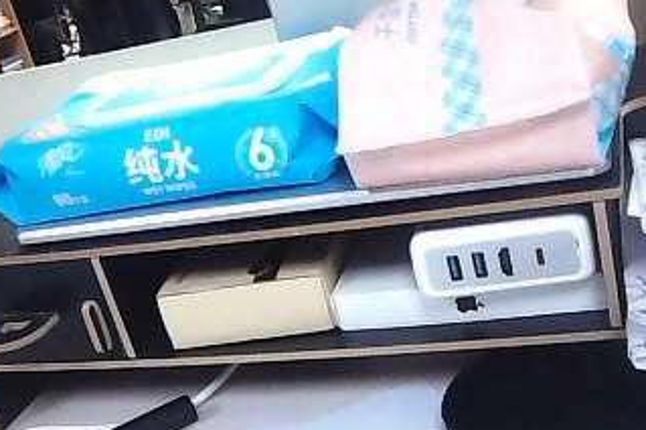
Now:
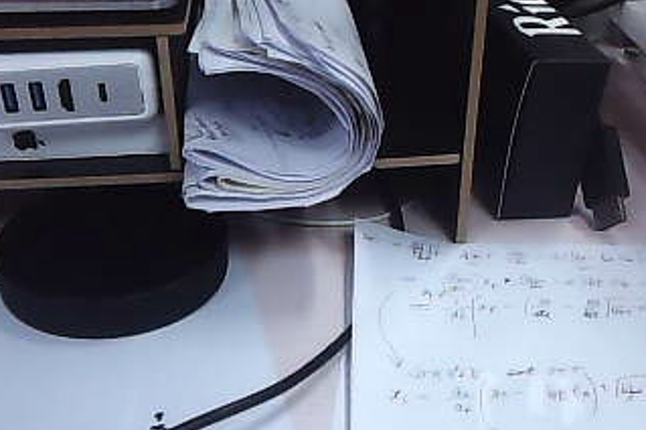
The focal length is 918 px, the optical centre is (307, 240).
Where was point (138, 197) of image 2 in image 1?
[578, 354]
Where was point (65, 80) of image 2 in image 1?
[505, 248]
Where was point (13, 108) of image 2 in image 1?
[457, 277]
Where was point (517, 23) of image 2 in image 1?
out of view
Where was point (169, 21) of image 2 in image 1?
[605, 186]
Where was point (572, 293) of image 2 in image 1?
out of view
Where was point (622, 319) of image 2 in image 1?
out of view
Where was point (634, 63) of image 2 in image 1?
out of view
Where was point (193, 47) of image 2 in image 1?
[633, 210]
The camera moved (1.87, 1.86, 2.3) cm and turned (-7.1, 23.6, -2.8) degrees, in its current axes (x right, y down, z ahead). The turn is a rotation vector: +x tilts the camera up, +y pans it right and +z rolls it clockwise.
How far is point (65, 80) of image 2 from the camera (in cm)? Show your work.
In image 1: (505, 248)
Lens distortion: small
Without the rotation = (505, 248) rotated by (7.1, -23.6, 2.8) degrees = (123, 133)
Disparity in x = 123 - 65 = 58 px
Pixels from centre = 123 - 307 = -184 px
Depth = (focal length * move right - pixels from centre * move ahead) / disparity = (918 * 1.87 - (-184) * 2.3) / 58 = (1716.66 - (-423.2)) / 58 = 2139.86 / 58 = 36.9 cm
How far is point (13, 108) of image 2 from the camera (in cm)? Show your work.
In image 1: (457, 277)
Lens distortion: small
Without the rotation = (457, 277) rotated by (7.1, -23.6, 2.8) degrees = (73, 159)
Disparity in x = 73 - 13 = 60 px
Pixels from centre = 73 - 307 = -234 px
Depth = (focal length * move right - pixels from centre * move ahead) / disparity = (918 * 1.87 - (-234) * 2.3) / 60 = (1716.66 - (-538.2)) / 60 = 2254.86 / 60 = 37.6 cm
